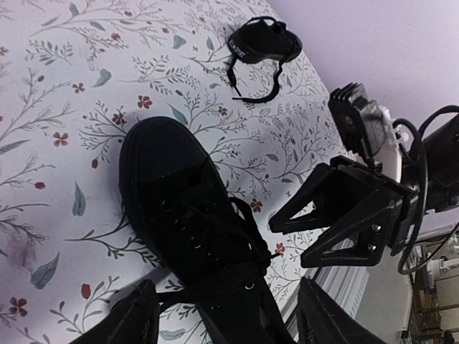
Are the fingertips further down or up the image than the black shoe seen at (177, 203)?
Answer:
down
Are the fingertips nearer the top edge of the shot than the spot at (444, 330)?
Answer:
yes
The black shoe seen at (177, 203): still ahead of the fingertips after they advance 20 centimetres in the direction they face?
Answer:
no
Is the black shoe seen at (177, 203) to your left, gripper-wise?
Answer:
yes
